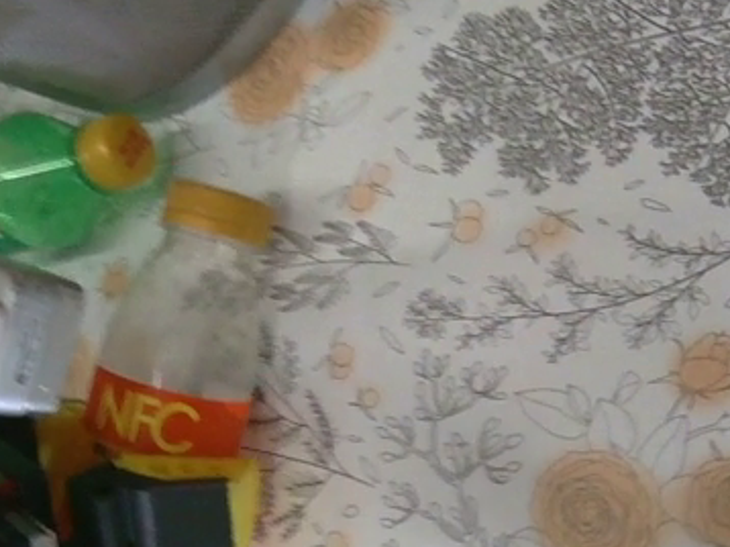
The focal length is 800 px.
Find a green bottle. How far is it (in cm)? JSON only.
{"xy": [33, 180], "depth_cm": 33.6}
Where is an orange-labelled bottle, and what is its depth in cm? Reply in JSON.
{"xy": [180, 356], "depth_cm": 27.4}
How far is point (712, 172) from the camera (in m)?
0.236
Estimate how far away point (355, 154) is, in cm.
30.6
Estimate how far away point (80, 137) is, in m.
0.324
